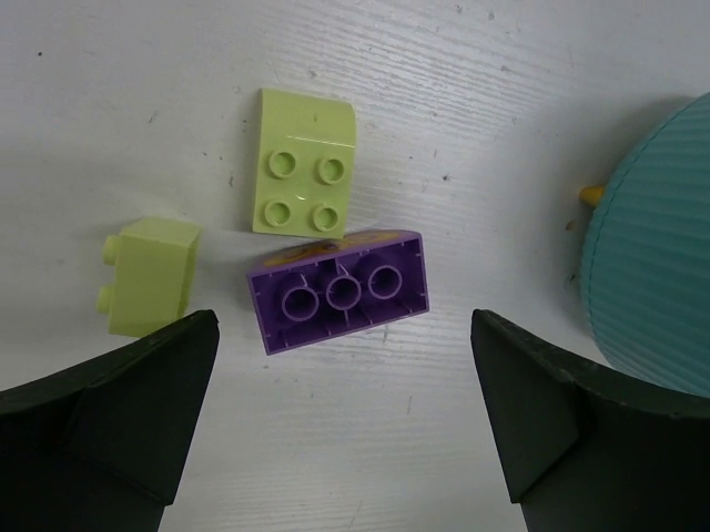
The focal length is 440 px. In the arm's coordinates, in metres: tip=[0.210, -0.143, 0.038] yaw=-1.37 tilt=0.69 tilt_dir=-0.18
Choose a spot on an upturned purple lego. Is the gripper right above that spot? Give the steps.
Upturned purple lego: at (338, 290)
Spot straight below the gripper: (334, 310)
Gap right in the picture ≈ 0.002 m
Gap up in the picture ≈ 0.008 m
Picture right, in the arm's axes = (cos(yaw), sin(yaw)) = (cos(-1.37), sin(-1.37)) = (0.199, -0.980)
Picture up, in the arm's axes = (-sin(yaw), cos(yaw)) = (0.980, 0.199)
Move = gap right · picture right + gap up · picture up = 0.002 · (0.199, -0.980) + 0.008 · (0.980, 0.199) = (0.008, 0.000) m
Target = tip + move = (0.210, -0.143) + (0.008, 0.000) = (0.218, -0.143) m
Length of the move = √(0.008² + 0.000²) = 0.008 m
Lined up (within 0.02 m)? 0.008 < 0.02, so yes
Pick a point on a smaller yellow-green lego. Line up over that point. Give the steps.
Smaller yellow-green lego: at (150, 272)
Spot straight below the gripper: (334, 310)
Gap right in the picture ≈ -0.058 m
Gap up in the picture ≈ 0.023 m
Picture right, in the arm's axes = (cos(yaw), sin(yaw)) = (cos(-1.37), sin(-1.37)) = (0.199, -0.980)
Picture up, in the arm's axes = (-sin(yaw), cos(yaw)) = (0.980, 0.199)
Move = gap right · picture right + gap up · picture up = -0.058 · (0.199, -0.980) + 0.023 · (0.980, 0.199) = (0.011, 0.061) m
Target = tip + move = (0.210, -0.143) + (0.011, 0.061) = (0.221, -0.082) m
Length of the move = √(0.011² + 0.061²) = 0.062 m
Lined up before the move (within 0.02 m)? 0.062 ≥ 0.02, so no
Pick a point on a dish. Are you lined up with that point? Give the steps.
Dish: at (655, 255)
Spot straight below the gripper: (334, 310)
Gap right in the picture ≈ 0.108 m
Gap up in the picture ≈ 0.020 m
Picture right, in the arm's axes = (cos(yaw), sin(yaw)) = (cos(-1.37), sin(-1.37)) = (0.199, -0.980)
Picture up, in the arm's axes = (-sin(yaw), cos(yaw)) = (0.980, 0.199)
Move = gap right · picture right + gap up · picture up = 0.108 · (0.199, -0.980) + 0.020 · (0.980, 0.199) = (0.041, -0.102) m
Target = tip + move = (0.210, -0.143) + (0.041, -0.102) = (0.251, -0.245) m
Length of the move = √(0.041² + (-0.102)²) = 0.110 m
Lined up (within 0.02 m)? 0.110 ≥ 0.02, so no
